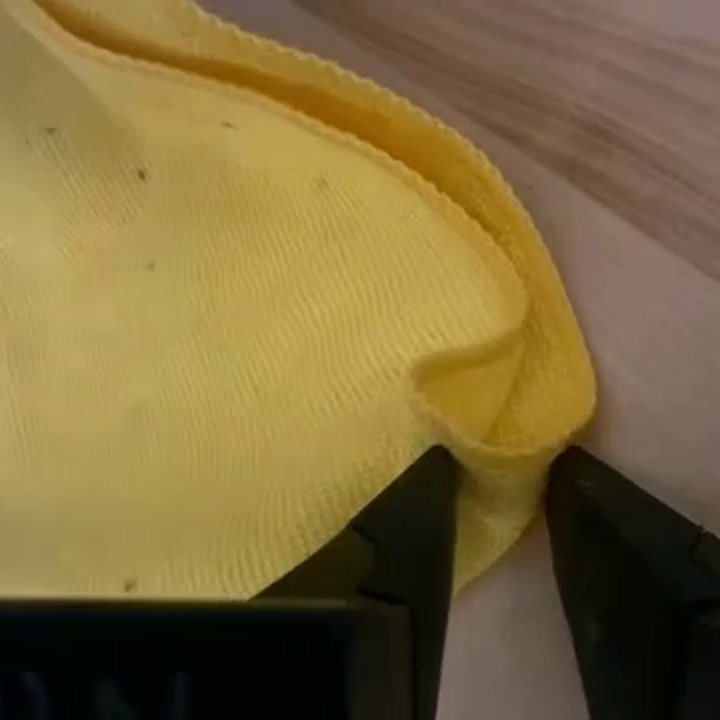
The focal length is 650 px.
How much higher or lower than the tool line is the yellow cloth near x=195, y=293, as seen by the wrist camera?
A: down 21 mm B: up 21 mm
B
Give the along-axis distance from the fingertip plane to the yellow cloth.
A: 21 mm B: 31 mm C: 46 mm
C
Side offset from my fingertips to the yellow cloth?
A: right 67 mm B: left 67 mm
B
